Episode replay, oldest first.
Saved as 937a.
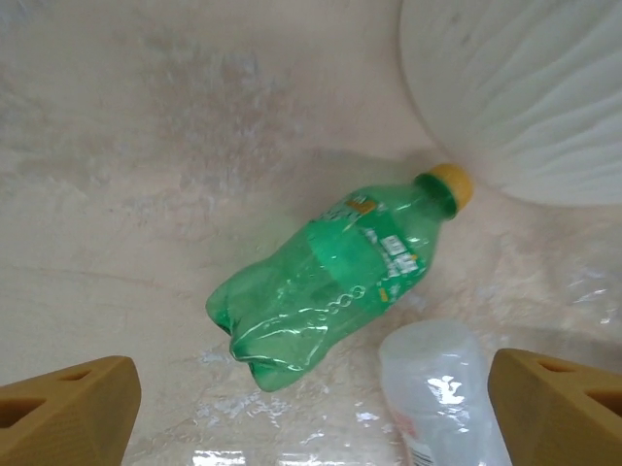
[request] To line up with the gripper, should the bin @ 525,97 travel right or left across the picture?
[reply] left
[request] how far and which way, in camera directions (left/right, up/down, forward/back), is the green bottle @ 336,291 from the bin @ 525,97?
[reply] 3.0 in to the left; 3.3 in down; 1.0 in forward
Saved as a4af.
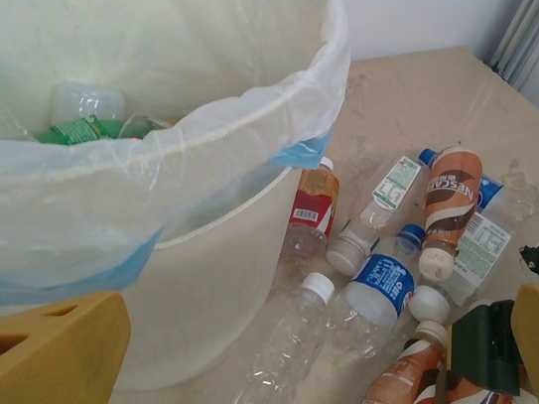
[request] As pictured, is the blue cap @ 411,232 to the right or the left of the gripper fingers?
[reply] right
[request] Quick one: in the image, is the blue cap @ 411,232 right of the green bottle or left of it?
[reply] right
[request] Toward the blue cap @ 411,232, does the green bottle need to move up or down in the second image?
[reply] down
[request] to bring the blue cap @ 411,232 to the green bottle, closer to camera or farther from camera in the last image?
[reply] closer
